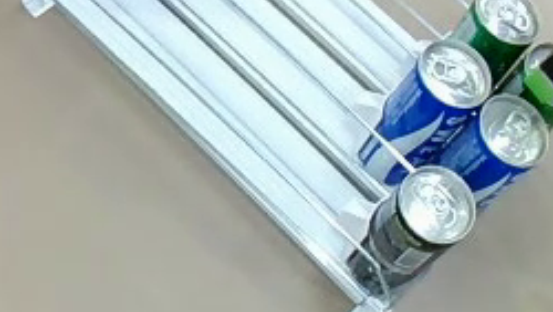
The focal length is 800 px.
Operator: The rack at (257, 36) vs the Pepsi can at (439, 96), which is nearer the lens? Answer in JSON.
Robot: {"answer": "Pepsi can"}
Operator: Judging by the image, how wide do you think the Pepsi can at (439, 96) is (cm)? Answer in JSON.
Robot: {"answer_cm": 4.8}
